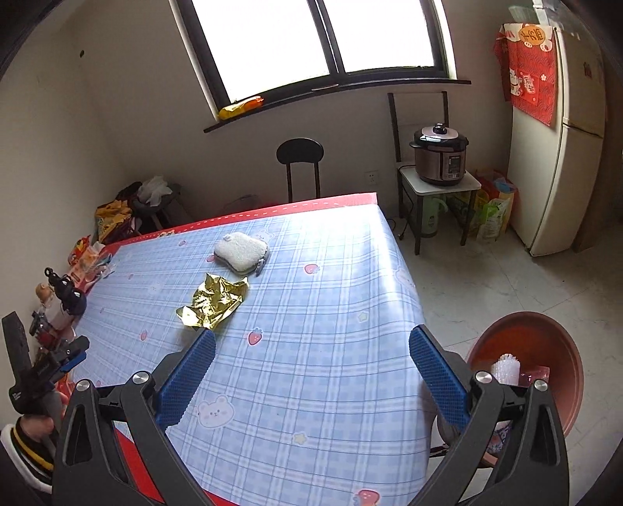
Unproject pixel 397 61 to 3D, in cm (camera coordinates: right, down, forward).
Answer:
(52.1, -117.5, 99.1)

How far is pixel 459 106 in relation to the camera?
997 millimetres

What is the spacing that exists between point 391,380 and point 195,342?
0.748 ft

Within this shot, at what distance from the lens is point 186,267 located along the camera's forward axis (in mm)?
562

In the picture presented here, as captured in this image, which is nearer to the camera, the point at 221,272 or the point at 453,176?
the point at 221,272

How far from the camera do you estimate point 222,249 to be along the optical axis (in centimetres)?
53.1

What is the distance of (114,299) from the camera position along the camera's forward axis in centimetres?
56.9

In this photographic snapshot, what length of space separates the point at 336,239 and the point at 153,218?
132.8 cm

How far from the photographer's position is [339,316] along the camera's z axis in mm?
354

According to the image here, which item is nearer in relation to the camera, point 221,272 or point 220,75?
point 221,272

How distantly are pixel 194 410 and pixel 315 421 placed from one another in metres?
0.195

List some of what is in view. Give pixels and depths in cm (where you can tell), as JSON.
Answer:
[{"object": "blue checked tablecloth", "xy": [323, 311], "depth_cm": 36.8}, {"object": "black chair", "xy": [300, 151], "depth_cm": 98.0}, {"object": "brown trash bin", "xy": [545, 358]}, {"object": "crumpled gold foil wrapper", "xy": [214, 302], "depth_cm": 43.0}, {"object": "grey-white pouch", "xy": [240, 252], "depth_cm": 50.5}, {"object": "fridge", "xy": [557, 136]}]

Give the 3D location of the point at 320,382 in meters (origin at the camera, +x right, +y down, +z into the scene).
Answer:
(0.014, 0.164, 0.288)

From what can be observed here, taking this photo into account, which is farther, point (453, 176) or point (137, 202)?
point (137, 202)

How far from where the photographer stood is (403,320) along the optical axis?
28.8cm

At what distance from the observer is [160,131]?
1123 millimetres

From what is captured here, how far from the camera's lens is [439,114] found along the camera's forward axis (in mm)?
1062

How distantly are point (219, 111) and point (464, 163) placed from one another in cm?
138.2
